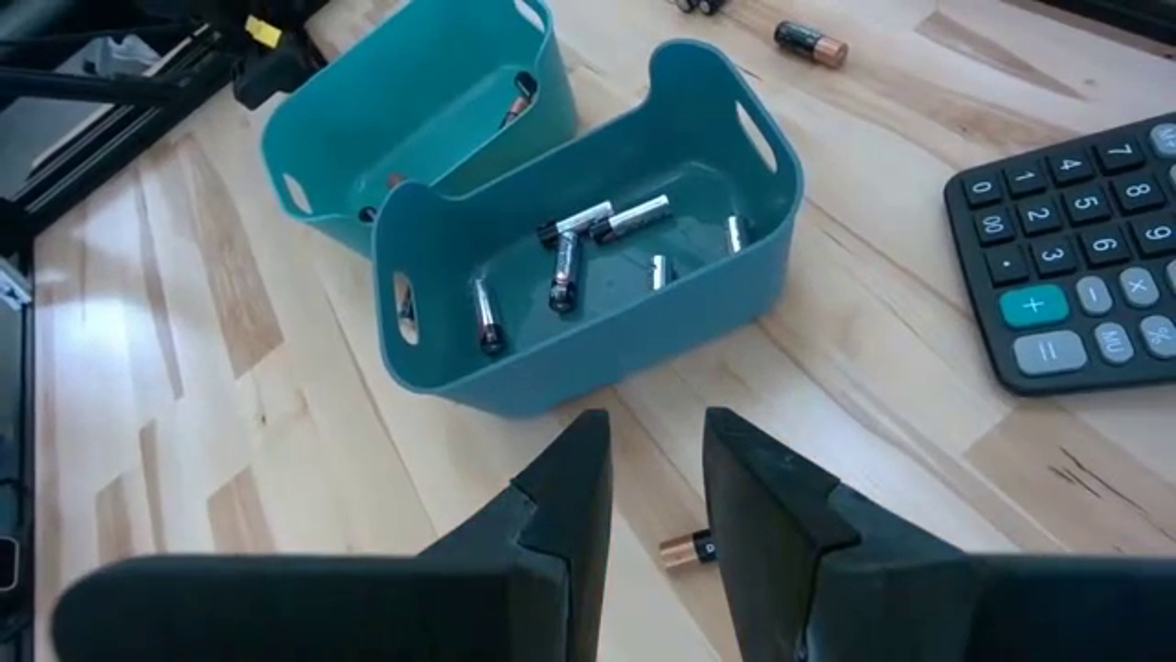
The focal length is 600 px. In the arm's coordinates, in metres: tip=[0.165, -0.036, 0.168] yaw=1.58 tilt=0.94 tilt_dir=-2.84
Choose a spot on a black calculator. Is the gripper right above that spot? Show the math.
Black calculator: at (1062, 210)
Going straight down, the gripper lands at: (770, 576)
Error right in the image ≈ 0.146 m
Error up in the image ≈ 0.138 m
Image right, in the arm's axes = (cos(yaw), sin(yaw)) = (cos(1.58), sin(1.58)) = (-0.009, 1.000)
Image up, in the arm's axes = (-sin(yaw), cos(yaw)) = (-1.000, -0.009)
Move = error right · image right + error up · image up = 0.146 · (-0.009, 1.000) + 0.138 · (-1.000, -0.009) = (-0.139, 0.145) m
New position = tip + move = (0.165, -0.036) + (-0.139, 0.145) = (0.026, 0.109) m
Length of the move = √((-0.139)² + 0.145²) = 0.201 m
Lined up (within 0.02 m)? 0.201 ≥ 0.02, so no
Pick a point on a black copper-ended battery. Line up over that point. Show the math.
Black copper-ended battery: at (798, 37)
Going straight down, the gripper lands at: (770, 576)
Error right in the image ≈ 0.064 m
Error up in the image ≈ 0.307 m
Image right, in the arm's axes = (cos(yaw), sin(yaw)) = (cos(1.58), sin(1.58)) = (-0.009, 1.000)
Image up, in the arm's axes = (-sin(yaw), cos(yaw)) = (-1.000, -0.009)
Move = error right · image right + error up · image up = 0.064 · (-0.009, 1.000) + 0.307 · (-1.000, -0.009) = (-0.308, 0.061) m
New position = tip + move = (0.165, -0.036) + (-0.308, 0.061) = (-0.143, 0.025) m
Length of the move = √((-0.308)² + 0.061²) = 0.314 m
Lined up before the move (within 0.02 m)? 0.314 ≥ 0.02, so no
